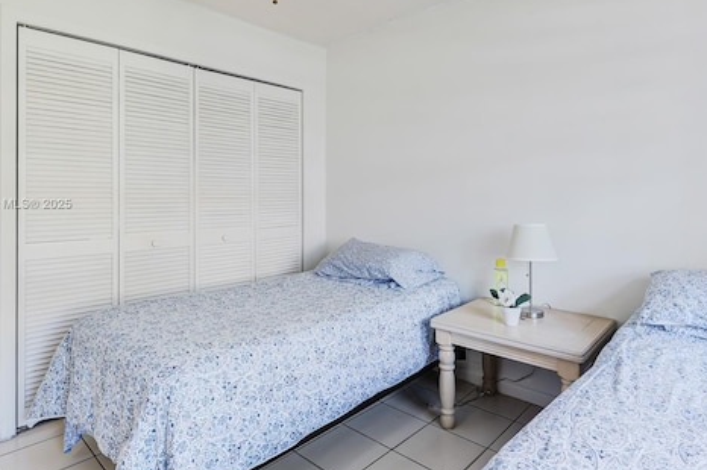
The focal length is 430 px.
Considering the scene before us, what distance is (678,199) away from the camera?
206cm

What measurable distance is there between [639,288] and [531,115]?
1109mm

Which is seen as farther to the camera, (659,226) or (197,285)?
(197,285)

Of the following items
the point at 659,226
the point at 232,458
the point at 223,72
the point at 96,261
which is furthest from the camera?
the point at 223,72

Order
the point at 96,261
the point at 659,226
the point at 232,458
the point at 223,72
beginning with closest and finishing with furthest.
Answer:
1. the point at 232,458
2. the point at 659,226
3. the point at 96,261
4. the point at 223,72

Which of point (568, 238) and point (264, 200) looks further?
point (264, 200)

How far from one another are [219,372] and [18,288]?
56.9 inches

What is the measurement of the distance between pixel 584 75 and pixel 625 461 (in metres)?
2.04

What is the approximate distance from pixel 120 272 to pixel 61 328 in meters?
0.41

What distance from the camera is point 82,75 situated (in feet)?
7.98

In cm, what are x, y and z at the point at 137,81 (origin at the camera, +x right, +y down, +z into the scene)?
(-134, -96, 264)

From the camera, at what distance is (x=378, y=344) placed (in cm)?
224

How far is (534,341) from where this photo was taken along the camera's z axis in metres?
2.03

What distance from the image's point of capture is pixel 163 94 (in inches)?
108

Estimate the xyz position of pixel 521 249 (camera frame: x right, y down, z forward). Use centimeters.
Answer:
(89, 7, 229)

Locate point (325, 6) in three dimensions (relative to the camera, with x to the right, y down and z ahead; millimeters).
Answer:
(-191, -1570, 2855)

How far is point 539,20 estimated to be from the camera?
7.98 ft

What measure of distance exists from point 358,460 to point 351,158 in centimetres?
221

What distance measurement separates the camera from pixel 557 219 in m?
2.45

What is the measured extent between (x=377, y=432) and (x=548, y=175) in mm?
1741

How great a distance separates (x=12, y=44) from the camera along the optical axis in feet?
7.22

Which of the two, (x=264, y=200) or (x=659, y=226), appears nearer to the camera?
(x=659, y=226)

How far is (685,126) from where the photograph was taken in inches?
79.4
